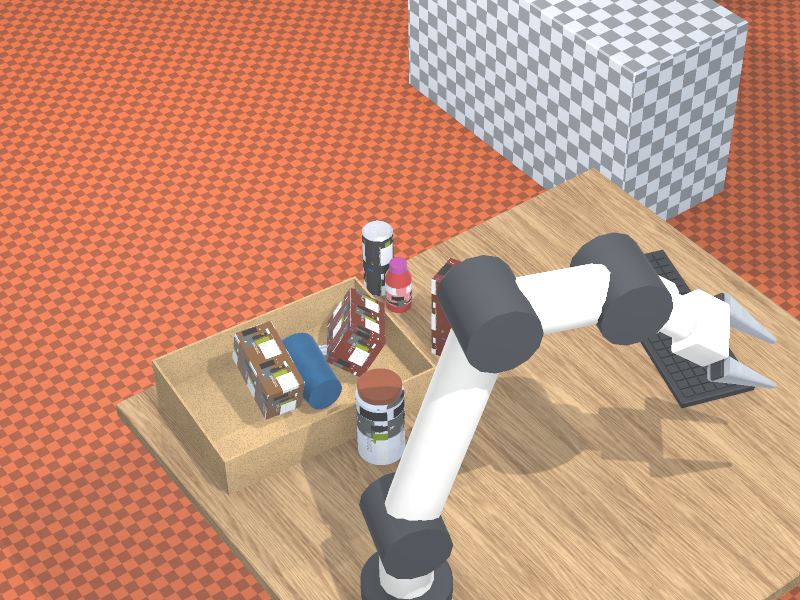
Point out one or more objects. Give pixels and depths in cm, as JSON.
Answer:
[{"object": "box", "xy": [356, 332], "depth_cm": 264.9}, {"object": "cup", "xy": [313, 371], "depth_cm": 264.6}]

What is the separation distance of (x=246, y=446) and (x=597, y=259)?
2.430 feet

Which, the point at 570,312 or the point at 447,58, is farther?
the point at 447,58

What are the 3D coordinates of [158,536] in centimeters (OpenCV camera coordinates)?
(-48.6, 47.6, 333.8)

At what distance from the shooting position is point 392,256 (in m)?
2.845

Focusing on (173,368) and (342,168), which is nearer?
(173,368)

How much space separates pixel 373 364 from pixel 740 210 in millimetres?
1605

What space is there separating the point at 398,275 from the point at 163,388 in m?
0.442

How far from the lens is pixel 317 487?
257.0 centimetres

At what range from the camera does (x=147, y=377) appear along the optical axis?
3670 millimetres

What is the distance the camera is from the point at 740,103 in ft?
14.405

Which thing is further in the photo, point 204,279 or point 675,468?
point 204,279

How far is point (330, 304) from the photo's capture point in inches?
111.02

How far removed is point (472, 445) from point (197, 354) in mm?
477

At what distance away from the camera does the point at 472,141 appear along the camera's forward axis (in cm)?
428.6

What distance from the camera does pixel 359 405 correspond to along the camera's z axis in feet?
8.289

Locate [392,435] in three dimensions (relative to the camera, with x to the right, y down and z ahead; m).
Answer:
(-0.012, 0.209, 2.555)

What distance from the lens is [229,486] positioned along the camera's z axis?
100.39 inches
